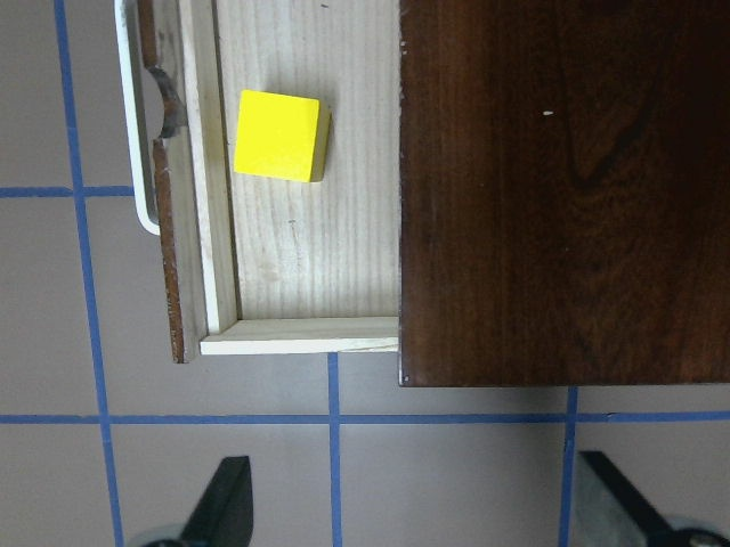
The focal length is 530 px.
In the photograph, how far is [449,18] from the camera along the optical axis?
0.891 feet

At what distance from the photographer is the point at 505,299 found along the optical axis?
0.982ft

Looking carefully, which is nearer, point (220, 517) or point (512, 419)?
point (220, 517)

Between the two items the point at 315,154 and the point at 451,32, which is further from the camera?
the point at 315,154

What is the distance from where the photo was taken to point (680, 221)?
0.29 meters

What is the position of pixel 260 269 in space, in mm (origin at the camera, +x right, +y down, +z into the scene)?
(-80, -5, 392)

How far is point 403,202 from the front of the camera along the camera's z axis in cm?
29.0

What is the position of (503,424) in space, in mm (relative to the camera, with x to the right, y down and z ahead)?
(138, 152, 541)

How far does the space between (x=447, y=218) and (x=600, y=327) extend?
0.11 meters

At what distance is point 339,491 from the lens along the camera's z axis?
56.1 centimetres

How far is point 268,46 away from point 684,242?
288 millimetres

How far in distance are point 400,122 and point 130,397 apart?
1.405 feet

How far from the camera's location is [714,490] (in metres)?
0.55

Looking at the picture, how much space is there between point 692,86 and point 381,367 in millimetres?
357

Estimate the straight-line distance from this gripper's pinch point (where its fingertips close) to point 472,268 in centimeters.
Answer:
15.6

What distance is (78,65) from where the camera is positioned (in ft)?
1.60

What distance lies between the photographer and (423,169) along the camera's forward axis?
28.6 centimetres

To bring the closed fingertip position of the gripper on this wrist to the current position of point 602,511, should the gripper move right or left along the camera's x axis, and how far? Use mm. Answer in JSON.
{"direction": "right", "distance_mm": 44}

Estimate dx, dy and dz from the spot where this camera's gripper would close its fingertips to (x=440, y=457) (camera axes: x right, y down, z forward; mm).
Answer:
(63, 132, 390)

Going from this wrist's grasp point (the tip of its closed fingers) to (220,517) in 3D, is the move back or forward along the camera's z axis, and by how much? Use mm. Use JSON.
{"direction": "back", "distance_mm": 44}

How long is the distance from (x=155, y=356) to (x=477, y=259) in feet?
1.25

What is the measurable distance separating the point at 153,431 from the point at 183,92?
1.223 ft

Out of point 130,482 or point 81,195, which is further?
point 130,482

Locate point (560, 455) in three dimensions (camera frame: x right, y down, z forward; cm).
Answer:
(19.9, 18.6, 54.5)

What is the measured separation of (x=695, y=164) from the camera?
0.928 feet

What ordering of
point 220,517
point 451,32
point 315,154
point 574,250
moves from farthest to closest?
point 315,154
point 574,250
point 451,32
point 220,517

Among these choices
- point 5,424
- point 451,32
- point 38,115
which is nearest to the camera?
point 451,32
